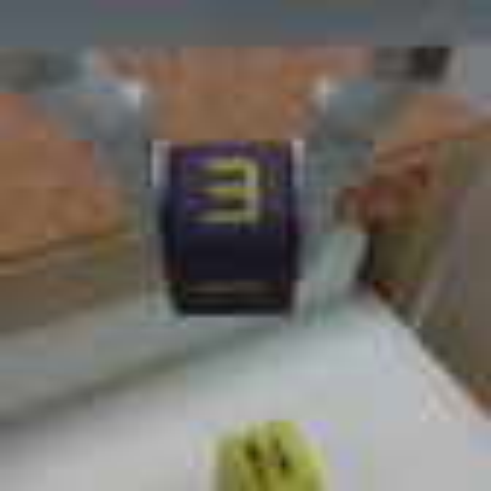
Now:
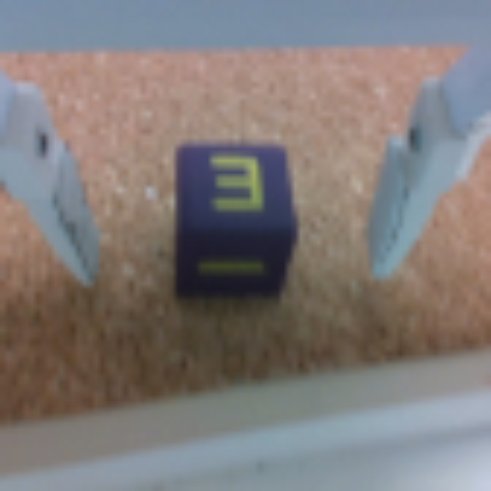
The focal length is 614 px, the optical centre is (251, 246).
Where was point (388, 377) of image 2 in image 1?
hidden
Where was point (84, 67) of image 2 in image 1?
out of view
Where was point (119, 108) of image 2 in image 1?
out of view
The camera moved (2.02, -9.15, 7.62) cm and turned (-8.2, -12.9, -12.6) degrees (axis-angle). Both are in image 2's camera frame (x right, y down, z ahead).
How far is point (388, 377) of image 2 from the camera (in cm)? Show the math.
Match in image 1: hidden, so can't triangulate
Depth ≈ 20.3 cm
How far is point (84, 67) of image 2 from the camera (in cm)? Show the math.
Match in image 1: out of view, so can't triangulate
Depth ≈ 26.4 cm
